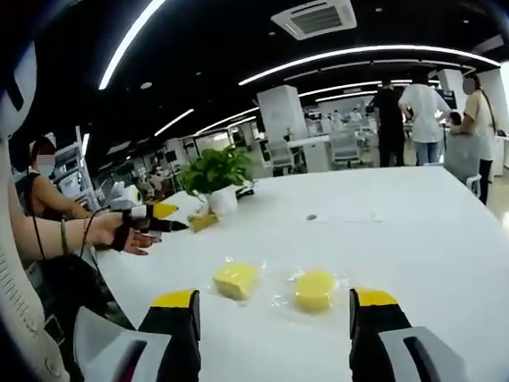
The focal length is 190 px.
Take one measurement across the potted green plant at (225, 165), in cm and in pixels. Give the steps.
True size ≈ 28.0 cm
Edge pixels: (204, 196), (238, 147)
Apparent size = sqrt((238 - 204)^2 + (196 - 147)^2) = 60 px
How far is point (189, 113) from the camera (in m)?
4.575
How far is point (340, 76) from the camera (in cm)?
473.4
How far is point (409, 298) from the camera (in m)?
0.255
